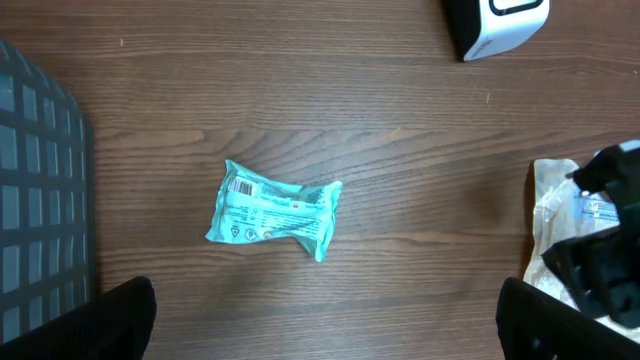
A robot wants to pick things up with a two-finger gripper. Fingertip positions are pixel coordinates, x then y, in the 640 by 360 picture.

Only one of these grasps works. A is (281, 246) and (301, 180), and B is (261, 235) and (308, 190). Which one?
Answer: A

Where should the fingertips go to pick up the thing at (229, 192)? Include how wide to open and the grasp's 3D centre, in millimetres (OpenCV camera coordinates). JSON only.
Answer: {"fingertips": [[266, 250], [282, 173]], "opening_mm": 83, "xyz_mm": [-51, 33, 348]}

